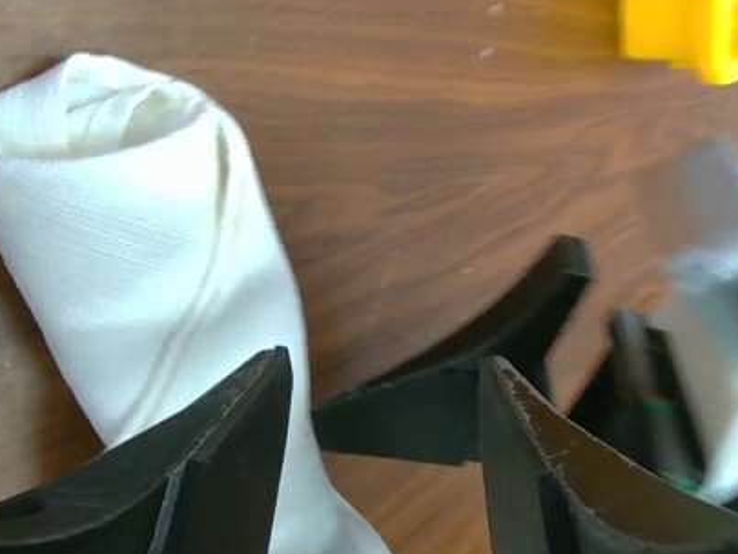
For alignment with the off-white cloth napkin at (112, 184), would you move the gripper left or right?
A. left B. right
A
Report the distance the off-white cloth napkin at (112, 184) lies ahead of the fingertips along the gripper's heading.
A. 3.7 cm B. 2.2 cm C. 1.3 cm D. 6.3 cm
A
